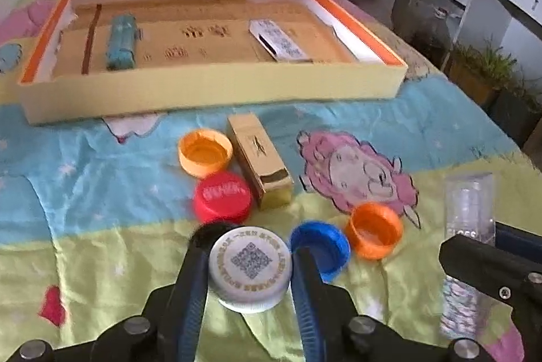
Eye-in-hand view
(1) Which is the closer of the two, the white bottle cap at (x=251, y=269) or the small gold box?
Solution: The white bottle cap.
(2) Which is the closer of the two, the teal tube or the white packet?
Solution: The teal tube.
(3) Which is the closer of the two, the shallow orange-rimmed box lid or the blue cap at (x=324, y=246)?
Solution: The blue cap.
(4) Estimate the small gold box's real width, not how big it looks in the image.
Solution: Approx. 2.2cm.
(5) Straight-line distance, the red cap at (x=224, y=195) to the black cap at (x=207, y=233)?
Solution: Approx. 2.4cm.
